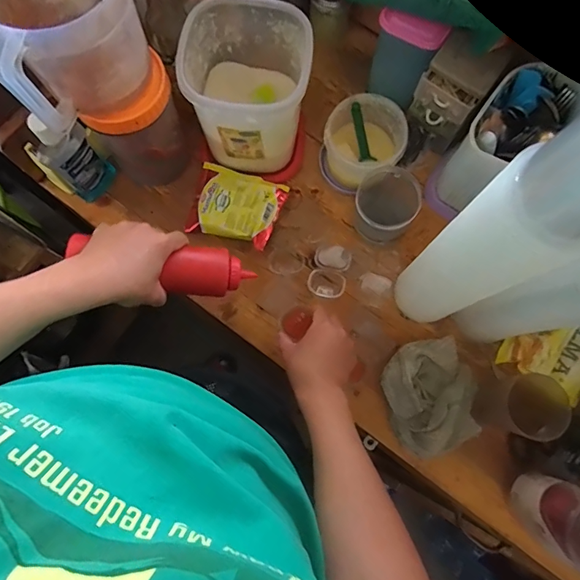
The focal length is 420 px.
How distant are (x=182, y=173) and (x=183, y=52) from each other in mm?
206

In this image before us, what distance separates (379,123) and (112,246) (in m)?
0.438

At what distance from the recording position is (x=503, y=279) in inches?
17.16

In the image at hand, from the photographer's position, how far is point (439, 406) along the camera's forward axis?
57.6 centimetres

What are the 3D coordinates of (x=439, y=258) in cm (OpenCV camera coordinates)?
(18.3, -3.9, 51.4)

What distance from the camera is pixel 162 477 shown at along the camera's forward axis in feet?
0.905

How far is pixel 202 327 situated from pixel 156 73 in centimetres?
78.3

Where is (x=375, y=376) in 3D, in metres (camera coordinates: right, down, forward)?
(0.124, 0.125, 0.606)

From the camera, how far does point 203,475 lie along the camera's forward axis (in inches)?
11.29

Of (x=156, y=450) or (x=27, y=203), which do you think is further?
(x=27, y=203)

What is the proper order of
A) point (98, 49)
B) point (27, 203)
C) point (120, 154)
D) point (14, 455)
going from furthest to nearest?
point (27, 203) > point (120, 154) > point (98, 49) > point (14, 455)

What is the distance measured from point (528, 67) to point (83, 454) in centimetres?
66.5

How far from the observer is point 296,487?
1.116 feet

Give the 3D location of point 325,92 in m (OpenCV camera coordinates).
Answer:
(0.061, -0.343, 0.729)

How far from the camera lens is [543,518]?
1.642 feet

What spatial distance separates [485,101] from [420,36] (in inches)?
4.93

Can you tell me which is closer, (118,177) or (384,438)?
(384,438)

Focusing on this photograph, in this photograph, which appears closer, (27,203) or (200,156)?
(200,156)

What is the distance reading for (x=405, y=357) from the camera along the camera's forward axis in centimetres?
59.1

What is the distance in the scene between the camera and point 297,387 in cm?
50.5

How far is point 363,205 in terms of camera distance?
26.80 inches

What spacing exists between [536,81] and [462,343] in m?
0.369

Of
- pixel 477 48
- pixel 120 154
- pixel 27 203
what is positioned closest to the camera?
pixel 477 48
